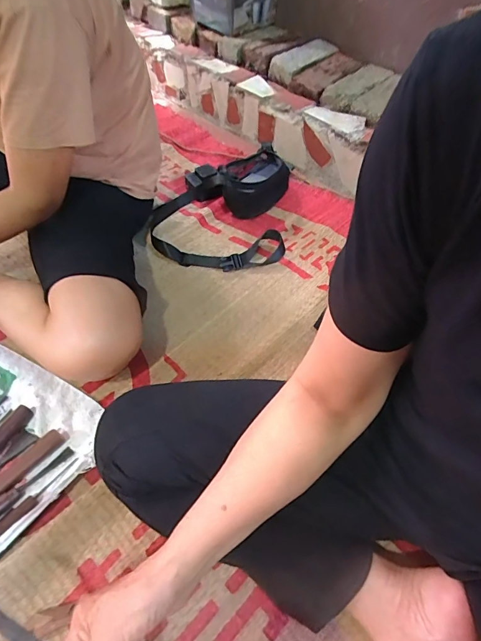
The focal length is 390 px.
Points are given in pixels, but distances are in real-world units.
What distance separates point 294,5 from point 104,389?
111.3 cm

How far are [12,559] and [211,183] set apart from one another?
72.1 centimetres

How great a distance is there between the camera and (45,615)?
1.325ft

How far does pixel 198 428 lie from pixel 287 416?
10.3 cm

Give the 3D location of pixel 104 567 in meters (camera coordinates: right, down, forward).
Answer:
(-0.149, 0.271, 0.438)

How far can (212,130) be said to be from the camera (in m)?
1.042

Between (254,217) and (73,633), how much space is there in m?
0.738

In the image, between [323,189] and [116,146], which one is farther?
[323,189]

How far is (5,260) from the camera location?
72.2cm

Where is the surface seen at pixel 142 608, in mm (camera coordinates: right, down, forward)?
(-78, 228, 317)

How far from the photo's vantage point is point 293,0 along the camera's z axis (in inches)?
40.99

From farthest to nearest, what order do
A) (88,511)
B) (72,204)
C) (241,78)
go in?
(241,78) > (72,204) > (88,511)

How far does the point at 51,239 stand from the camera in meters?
0.707

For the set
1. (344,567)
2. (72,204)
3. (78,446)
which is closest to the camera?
(344,567)

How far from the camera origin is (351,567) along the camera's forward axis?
1.341 ft

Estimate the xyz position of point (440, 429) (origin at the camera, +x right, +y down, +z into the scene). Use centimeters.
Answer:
(13.7, 7.5, 27.2)

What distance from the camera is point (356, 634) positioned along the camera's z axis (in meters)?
0.412

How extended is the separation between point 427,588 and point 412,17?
1130 mm

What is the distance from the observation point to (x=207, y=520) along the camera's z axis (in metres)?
0.343

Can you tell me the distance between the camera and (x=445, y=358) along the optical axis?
0.229 m

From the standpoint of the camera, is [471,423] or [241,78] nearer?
[471,423]

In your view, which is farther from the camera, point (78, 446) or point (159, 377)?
point (159, 377)

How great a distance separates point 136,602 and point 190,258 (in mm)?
552
